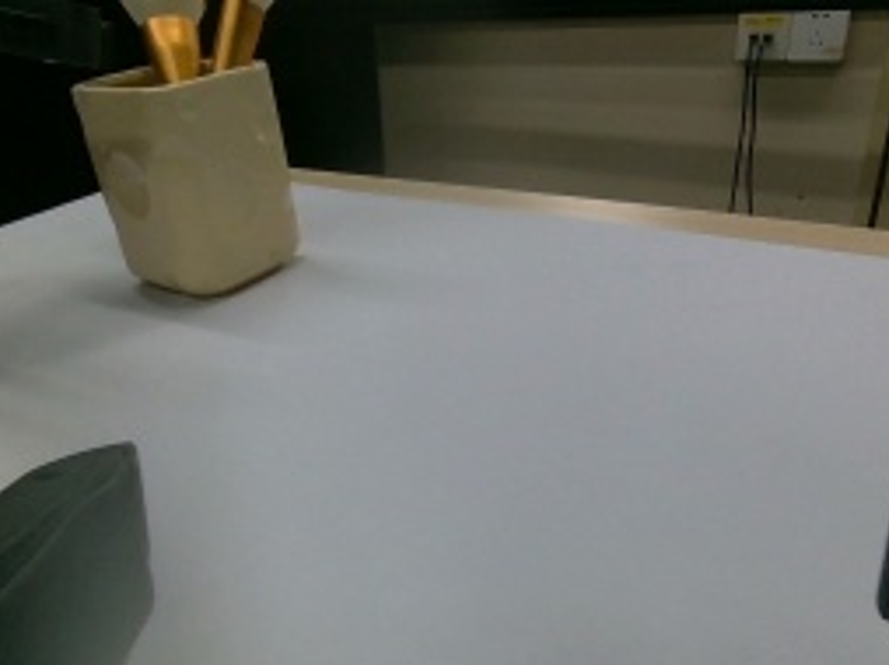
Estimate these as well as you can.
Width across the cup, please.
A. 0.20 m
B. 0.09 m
B
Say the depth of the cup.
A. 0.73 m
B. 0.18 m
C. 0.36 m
C
